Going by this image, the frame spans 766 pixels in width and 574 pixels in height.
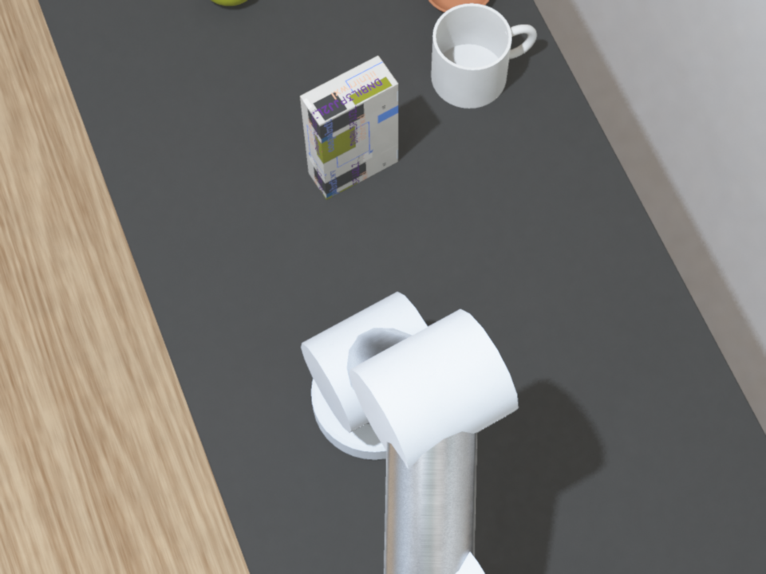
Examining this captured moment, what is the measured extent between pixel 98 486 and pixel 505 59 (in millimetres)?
1118

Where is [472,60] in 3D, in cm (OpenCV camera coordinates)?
(10.7, -27.0, 173.6)

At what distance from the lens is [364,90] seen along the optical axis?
152.6 centimetres

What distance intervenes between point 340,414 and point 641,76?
1069 millimetres

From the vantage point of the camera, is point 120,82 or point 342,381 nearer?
point 342,381

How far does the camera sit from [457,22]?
1699mm

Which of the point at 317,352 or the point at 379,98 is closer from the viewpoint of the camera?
the point at 317,352

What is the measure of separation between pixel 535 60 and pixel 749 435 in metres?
0.513

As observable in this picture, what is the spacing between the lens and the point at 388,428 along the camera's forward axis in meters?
1.226

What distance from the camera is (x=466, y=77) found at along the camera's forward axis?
1654mm

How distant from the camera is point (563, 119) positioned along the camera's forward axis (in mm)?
1707

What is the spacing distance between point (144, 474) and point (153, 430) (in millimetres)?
77

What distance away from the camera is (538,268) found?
64.19 inches

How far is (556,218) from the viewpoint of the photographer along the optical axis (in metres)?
1.655

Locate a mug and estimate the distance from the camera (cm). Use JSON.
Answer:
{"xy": [474, 48], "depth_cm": 174.3}

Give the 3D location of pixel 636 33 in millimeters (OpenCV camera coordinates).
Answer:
(392, -392, 2259)

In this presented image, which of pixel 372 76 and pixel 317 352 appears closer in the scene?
pixel 317 352

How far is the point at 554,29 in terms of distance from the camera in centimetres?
262.1
